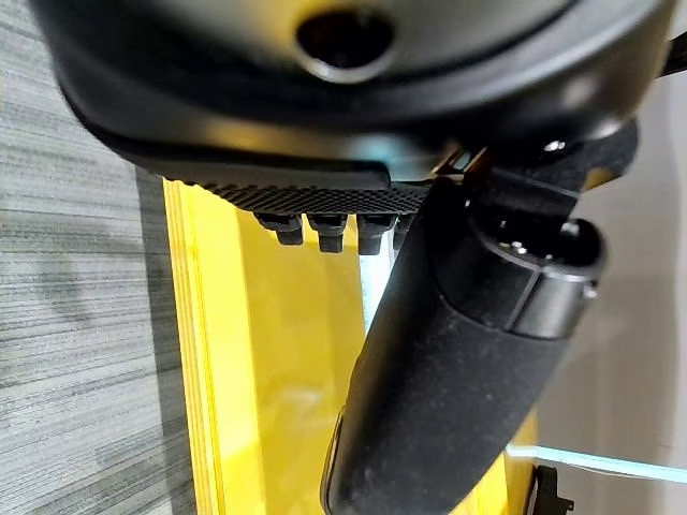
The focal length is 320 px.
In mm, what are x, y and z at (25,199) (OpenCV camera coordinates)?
(-481, -104, 464)

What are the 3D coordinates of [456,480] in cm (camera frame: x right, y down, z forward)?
(2.4, 5.1, 8.0)

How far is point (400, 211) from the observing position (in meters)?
0.100

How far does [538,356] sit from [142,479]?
752 millimetres

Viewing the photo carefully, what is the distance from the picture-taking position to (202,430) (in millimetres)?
503

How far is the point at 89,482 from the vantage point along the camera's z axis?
514 mm

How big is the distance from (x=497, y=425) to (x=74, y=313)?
649mm

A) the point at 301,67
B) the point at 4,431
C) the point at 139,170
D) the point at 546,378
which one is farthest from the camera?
the point at 139,170

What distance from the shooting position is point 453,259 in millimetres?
62

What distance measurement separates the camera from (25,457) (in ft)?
1.478

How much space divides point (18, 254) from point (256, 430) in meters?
0.436

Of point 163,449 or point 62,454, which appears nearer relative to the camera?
point 62,454

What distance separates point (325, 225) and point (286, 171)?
0.085 meters

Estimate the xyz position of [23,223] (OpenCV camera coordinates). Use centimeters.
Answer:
(-48.0, -6.8, 46.1)

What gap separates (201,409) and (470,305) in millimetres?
551

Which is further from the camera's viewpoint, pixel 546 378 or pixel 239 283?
pixel 239 283

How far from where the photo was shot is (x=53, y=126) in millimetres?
495

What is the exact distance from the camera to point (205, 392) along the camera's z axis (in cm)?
49.7

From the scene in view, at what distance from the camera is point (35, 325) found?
47.1cm

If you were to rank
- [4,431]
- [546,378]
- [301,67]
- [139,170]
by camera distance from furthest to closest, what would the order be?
[139,170] → [4,431] → [546,378] → [301,67]

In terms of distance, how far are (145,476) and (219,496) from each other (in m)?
0.192

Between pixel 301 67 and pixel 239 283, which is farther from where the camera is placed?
pixel 239 283

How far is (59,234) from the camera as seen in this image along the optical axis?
0.497 metres
